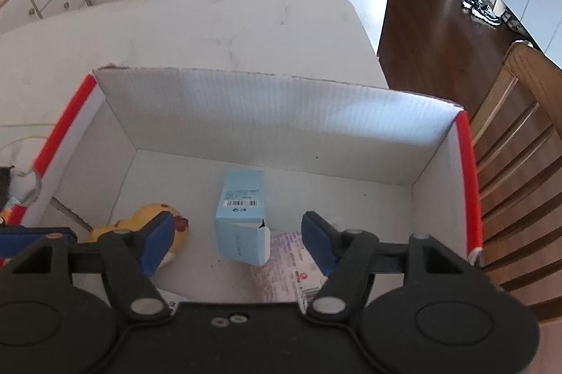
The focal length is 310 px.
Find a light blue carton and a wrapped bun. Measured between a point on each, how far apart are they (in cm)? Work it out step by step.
Light blue carton: pixel (240, 220), depth ≈ 19.0 cm
Wrapped bun: pixel (287, 260), depth ≈ 19.0 cm
Offset across the image ≈ 4.1 cm
Depth offset = 19.0 − 19.0 = 0.0 cm
Total distance = √(offset across the image² + depth offset²) = √(4.1² + 0.0²) = 4.1 cm
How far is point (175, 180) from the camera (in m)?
0.285
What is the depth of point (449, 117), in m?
0.170
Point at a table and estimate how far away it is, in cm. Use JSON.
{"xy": [225, 32], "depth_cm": 40.9}
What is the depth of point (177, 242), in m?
0.224
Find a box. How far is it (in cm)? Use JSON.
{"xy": [471, 187], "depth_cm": 13.7}
